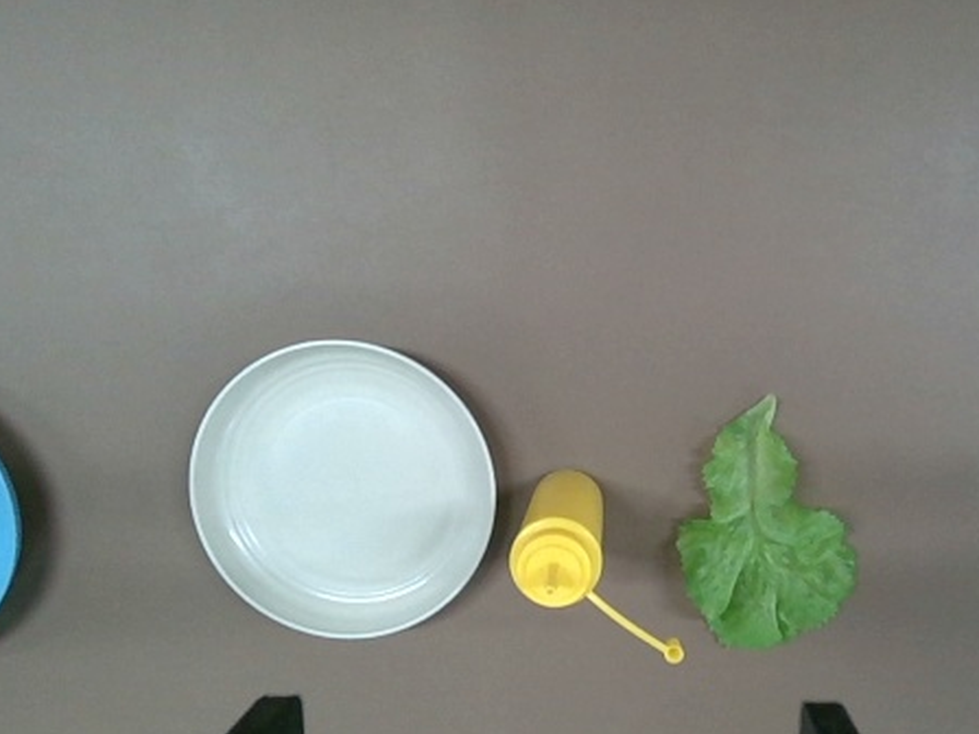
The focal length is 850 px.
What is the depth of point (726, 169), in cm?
54.3
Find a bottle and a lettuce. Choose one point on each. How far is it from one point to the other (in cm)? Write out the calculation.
Bottle: pixel (560, 534), depth ~ 42.9 cm
Lettuce: pixel (768, 553), depth ~ 56.8 cm
Gap across the image ~ 13.4 cm
Depth gap = 56.8 - 42.9 = 13.9 cm
Distance = sqrt(gap across the image**2 + depth gap**2) = sqrt(13.4**2 + 13.9**2) = 19.3 cm
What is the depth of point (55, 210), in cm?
54.3
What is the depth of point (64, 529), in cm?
57.2
